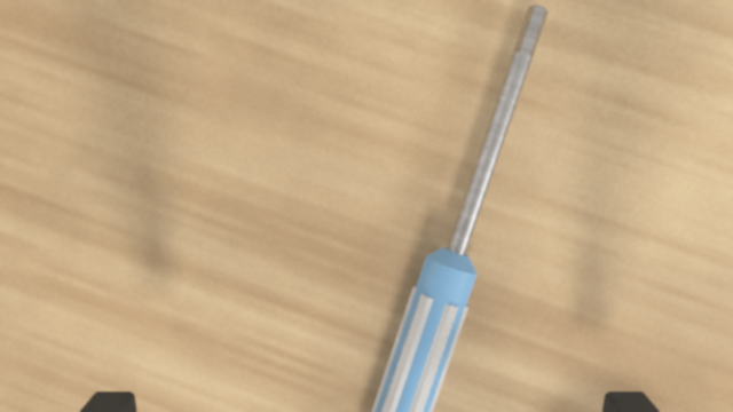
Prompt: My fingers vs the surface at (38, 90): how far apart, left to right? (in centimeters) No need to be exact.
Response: Left 8 cm.

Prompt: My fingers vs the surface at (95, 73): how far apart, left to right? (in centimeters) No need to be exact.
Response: Left 6 cm.

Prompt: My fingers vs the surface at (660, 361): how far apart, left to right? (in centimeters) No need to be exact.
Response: Right 6 cm.

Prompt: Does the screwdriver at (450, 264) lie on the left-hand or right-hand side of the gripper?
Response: Right.

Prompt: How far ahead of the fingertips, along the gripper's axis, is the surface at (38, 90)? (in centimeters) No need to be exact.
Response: Approx. 4 cm.

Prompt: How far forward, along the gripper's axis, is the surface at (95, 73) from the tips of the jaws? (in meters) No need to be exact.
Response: Approx. 0.04 m.

